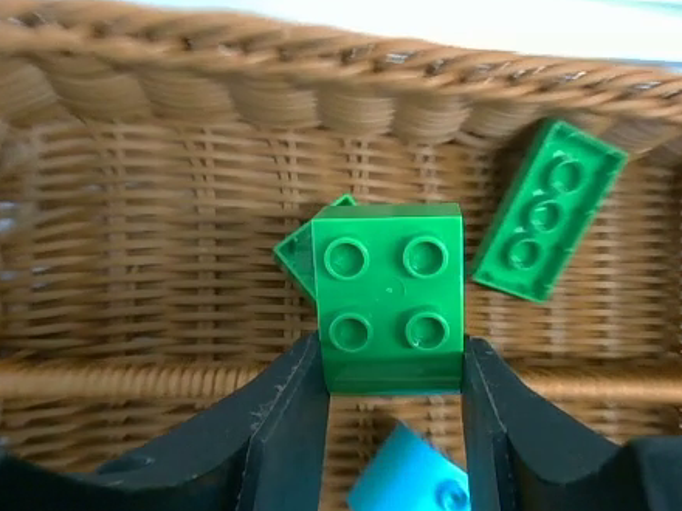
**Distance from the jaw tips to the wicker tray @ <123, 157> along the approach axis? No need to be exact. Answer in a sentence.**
Along where the gripper points, the separation between its tips and the wicker tray is 3 in.

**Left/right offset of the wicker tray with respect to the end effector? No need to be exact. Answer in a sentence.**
The TCP must translate sideways to align with the wicker tray, by 4 in left.

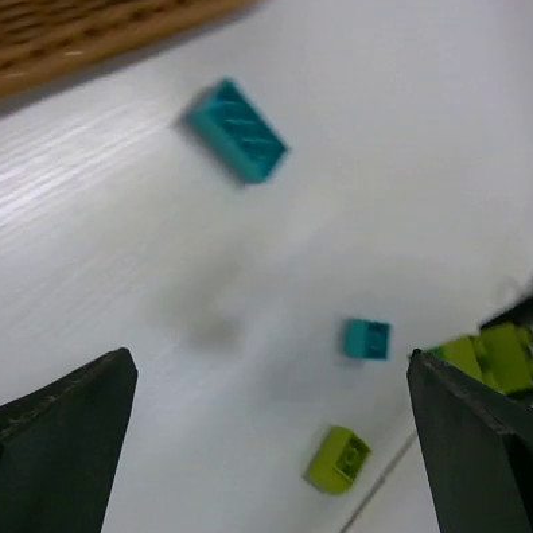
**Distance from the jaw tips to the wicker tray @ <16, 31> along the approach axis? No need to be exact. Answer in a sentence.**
Along where the gripper points, the separation between its tips and the wicker tray is 8 in.

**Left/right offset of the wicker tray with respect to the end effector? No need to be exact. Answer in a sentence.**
The TCP must translate sideways to align with the wicker tray, by 5 in left.

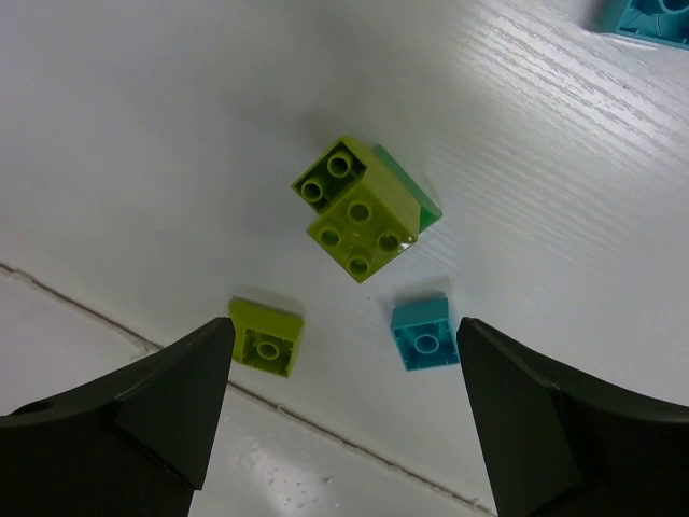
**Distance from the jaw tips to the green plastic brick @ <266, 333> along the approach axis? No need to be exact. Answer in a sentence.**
Along where the gripper points, the separation between its tips and the green plastic brick @ <266, 333> is 2 in.

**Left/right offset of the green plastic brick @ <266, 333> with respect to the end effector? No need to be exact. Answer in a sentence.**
The TCP must translate sideways to align with the green plastic brick @ <266, 333>, by 2 in left.

